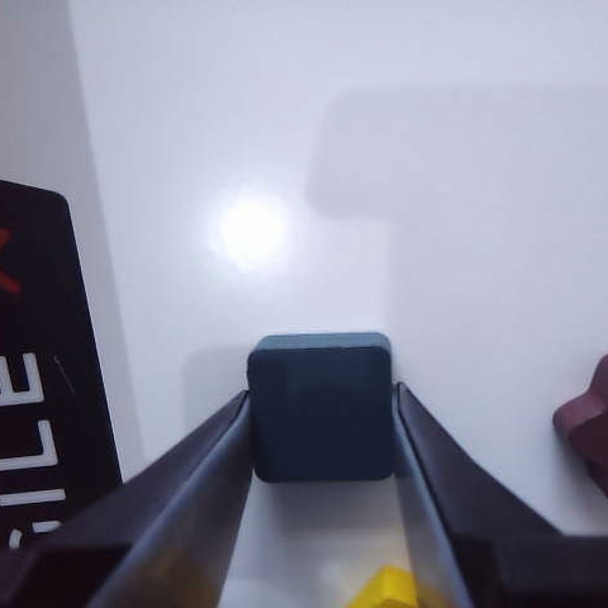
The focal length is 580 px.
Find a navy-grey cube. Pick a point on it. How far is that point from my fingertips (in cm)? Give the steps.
Where the fingertips would meet: at (322, 404), depth ~ 13.7 cm
Navy-grey cube: at (319, 386), depth ~ 12.4 cm
Ahead = object depth - fingertip depth = 12.4 - 13.7 = -1.3 cm
Right of the fingertips ~ 0.0 cm
Down from the fingertips ~ -0.6 cm
Distance = sqrt(ahead**2 + right**2 + down**2) = sqrt((-1.3)**2 + 0.0**2 + (-0.6)**2) = 1.4 cm
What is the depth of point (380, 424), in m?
0.124
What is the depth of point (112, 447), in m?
0.182
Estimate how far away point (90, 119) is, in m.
0.164
